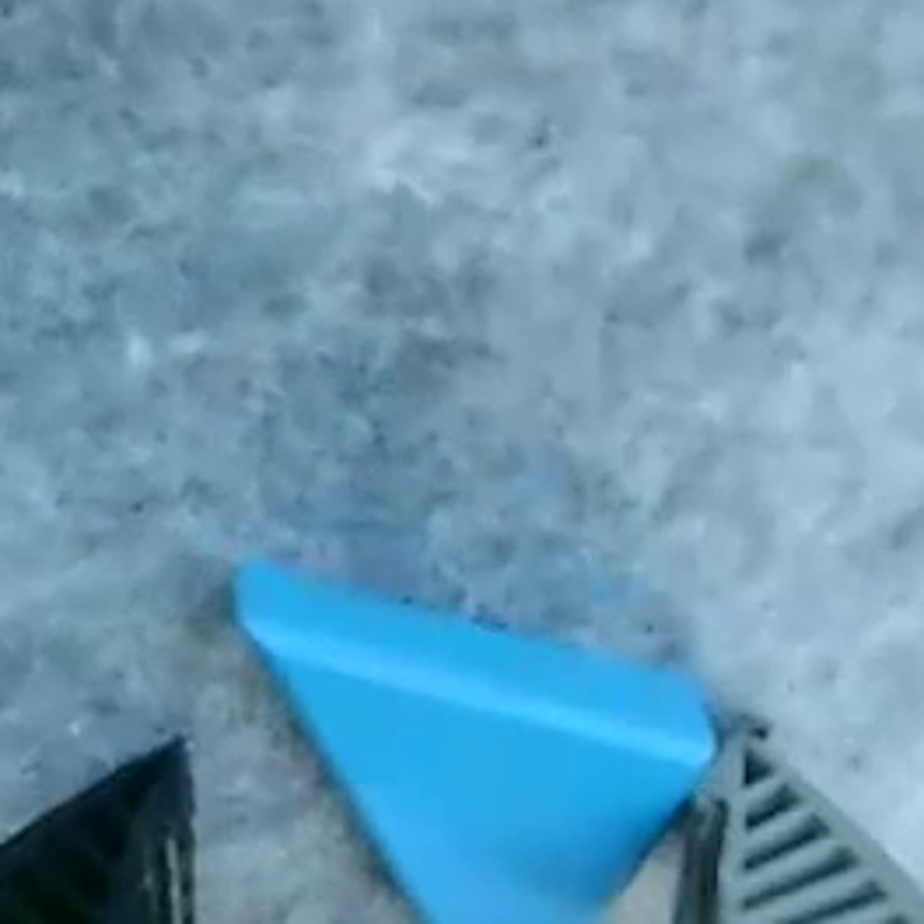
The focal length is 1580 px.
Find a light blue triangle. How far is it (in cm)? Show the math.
Location: (484, 771)
Edge pixels: (362, 814), (610, 656)
Span in the image = sqrt((610 - 362)**2 + (814 - 656)**2) = 294 px
Physical span ~ 2.1 cm
Depth = focal length * physical span / span in the image = 1580 * 2.1 / 294 = 11.3 cm
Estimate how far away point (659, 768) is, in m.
0.109
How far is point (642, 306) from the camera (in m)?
0.097
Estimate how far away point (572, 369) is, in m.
0.100
